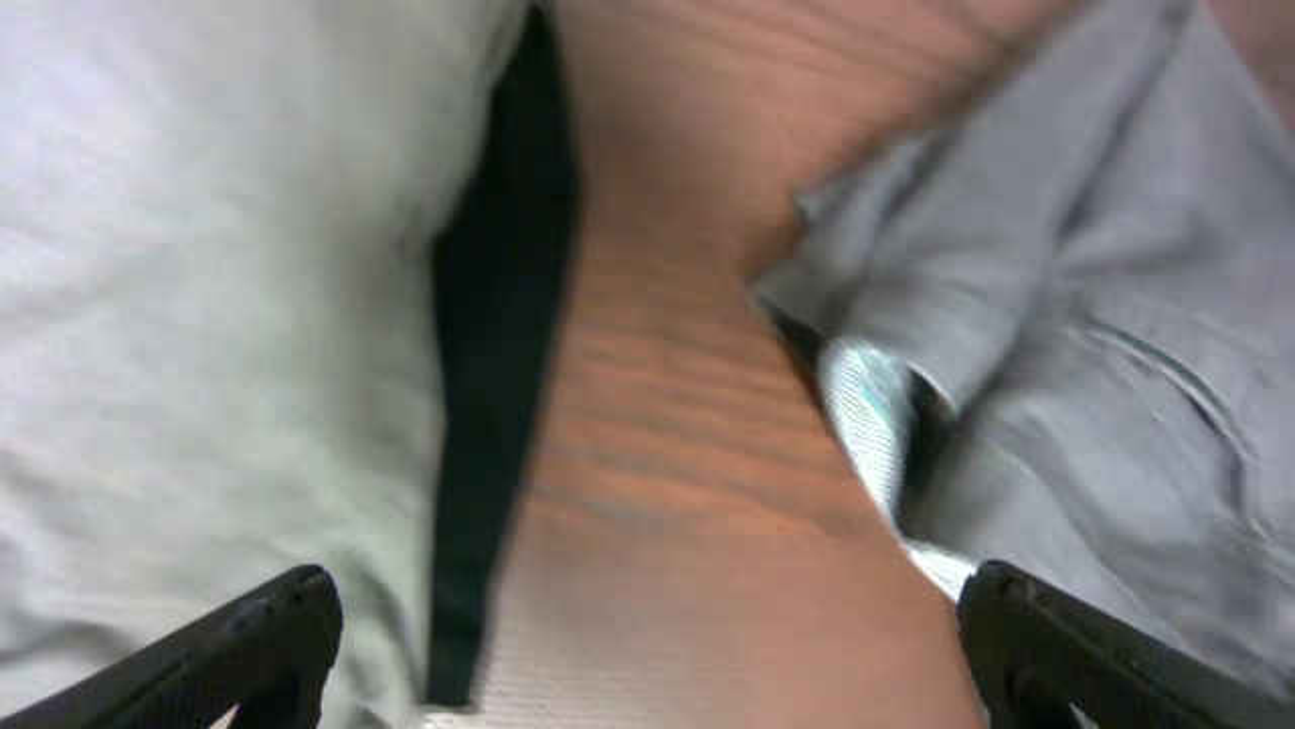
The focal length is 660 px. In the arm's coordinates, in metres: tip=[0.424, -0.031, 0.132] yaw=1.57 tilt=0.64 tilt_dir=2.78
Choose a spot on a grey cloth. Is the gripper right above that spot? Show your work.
Grey cloth: pixel (1049, 254)
Where the gripper would land: (546, 514)
Offset right in the picture ≈ 0.171 m
Offset up in the picture ≈ 0.094 m
Picture right, in the arm's axes = (cos(yaw), sin(yaw)) = (cos(1.57), sin(1.57)) = (0.001, 1.000)
Picture up, in the arm's axes = (-sin(yaw), cos(yaw)) = (-1.000, 0.001)
Move = offset right * picture right + offset up * picture up = 0.171 * (0.001, 1.000) + 0.094 * (-1.000, 0.001) = (-0.094, 0.171) m
Goal = tip + move = (0.424, -0.031) + (-0.094, 0.171) = (0.330, 0.140) m
Length of the move = sqrt((-0.094)^2 + 0.171^2) = 0.195 m
Lined up (within 0.02 m)? 0.195 >= 0.02, so no
